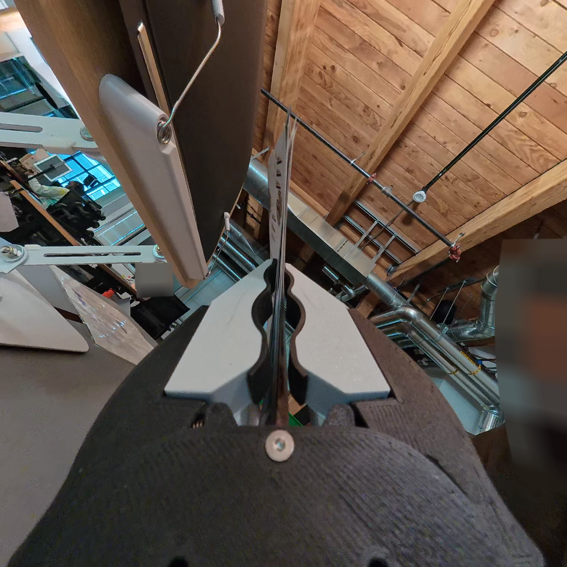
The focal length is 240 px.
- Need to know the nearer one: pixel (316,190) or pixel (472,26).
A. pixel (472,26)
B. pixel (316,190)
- A
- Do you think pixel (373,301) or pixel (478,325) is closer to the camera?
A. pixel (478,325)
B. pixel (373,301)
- A
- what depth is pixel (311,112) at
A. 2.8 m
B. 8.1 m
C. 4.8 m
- A
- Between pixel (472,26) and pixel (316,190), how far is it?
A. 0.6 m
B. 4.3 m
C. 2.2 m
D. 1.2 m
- C
